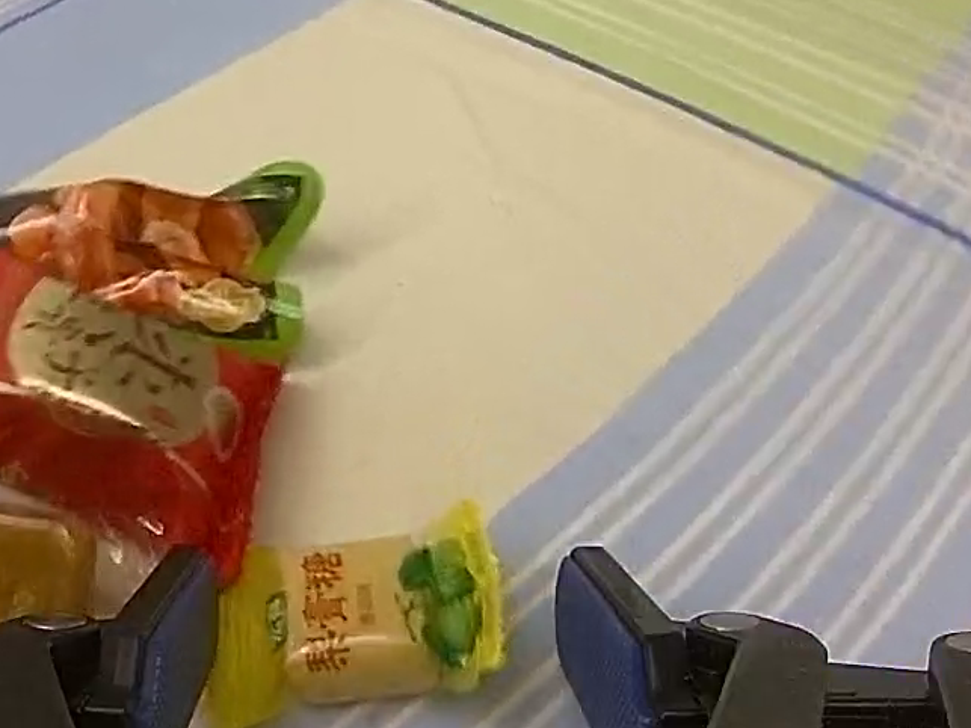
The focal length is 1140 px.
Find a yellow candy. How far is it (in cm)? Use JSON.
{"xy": [366, 618], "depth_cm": 15.9}
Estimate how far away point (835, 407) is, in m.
0.193
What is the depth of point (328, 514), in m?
0.188
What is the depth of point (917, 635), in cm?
15.9
